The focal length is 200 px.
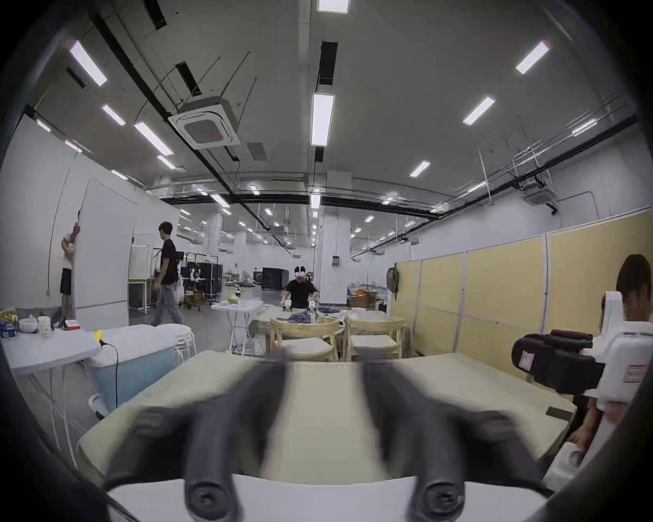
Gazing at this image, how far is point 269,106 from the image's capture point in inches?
154.43

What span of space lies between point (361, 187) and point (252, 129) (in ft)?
16.405

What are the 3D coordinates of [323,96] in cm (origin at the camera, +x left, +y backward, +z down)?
(3.9, -204.2, -221.9)

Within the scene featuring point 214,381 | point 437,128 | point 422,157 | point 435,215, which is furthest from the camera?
point 435,215

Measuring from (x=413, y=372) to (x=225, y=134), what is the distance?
395.6 cm

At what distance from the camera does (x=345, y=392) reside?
85.8 centimetres

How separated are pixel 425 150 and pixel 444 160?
3.254 ft

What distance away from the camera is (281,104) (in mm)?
3886

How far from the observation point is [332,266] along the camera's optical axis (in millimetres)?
7180

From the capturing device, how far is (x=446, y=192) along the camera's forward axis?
7757 millimetres

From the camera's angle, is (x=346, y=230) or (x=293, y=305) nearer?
(x=293, y=305)

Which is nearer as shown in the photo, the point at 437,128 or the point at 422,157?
the point at 437,128

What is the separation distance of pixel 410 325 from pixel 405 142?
210.80 inches

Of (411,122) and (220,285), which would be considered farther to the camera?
(220,285)

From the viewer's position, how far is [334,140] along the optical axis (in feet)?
17.869

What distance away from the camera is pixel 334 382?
0.958 metres

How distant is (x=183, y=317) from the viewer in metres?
3.468

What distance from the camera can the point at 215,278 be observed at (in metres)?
6.424

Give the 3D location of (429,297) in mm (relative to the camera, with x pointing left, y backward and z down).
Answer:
(-1400, -2404, 500)

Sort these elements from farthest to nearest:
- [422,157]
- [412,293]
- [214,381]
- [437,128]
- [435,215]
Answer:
[435,215]
[422,157]
[437,128]
[412,293]
[214,381]

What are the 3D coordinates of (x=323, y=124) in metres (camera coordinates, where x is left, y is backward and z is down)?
(0.041, -2.595, -2.144)

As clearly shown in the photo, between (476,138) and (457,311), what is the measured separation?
5.614m

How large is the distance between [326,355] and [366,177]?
303.75 inches
